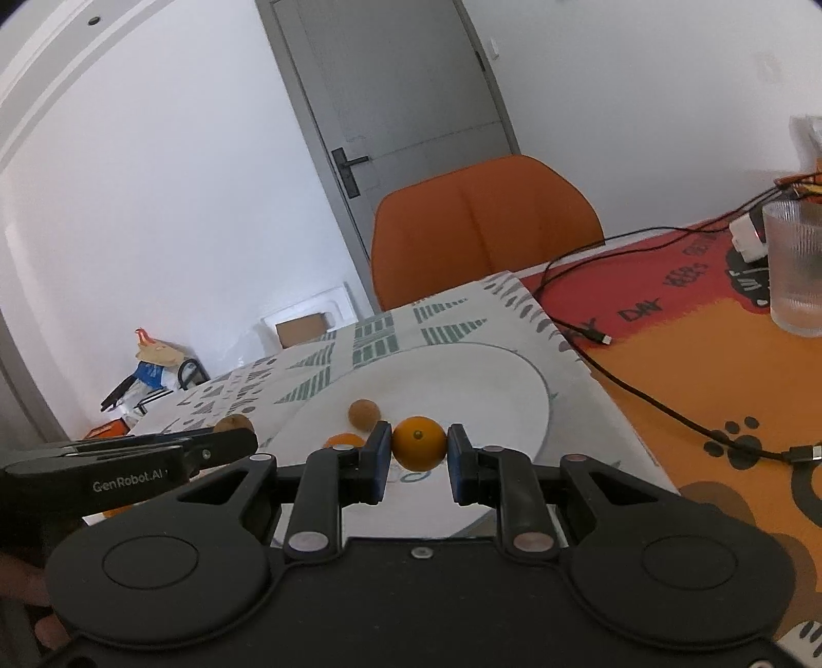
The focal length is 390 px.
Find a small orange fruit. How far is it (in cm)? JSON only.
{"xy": [417, 439], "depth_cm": 12.5}
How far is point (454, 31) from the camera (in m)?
1.302
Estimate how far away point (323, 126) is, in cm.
143.8
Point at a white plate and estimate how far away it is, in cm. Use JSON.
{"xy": [486, 388], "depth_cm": 27.2}
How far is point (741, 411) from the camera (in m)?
0.182
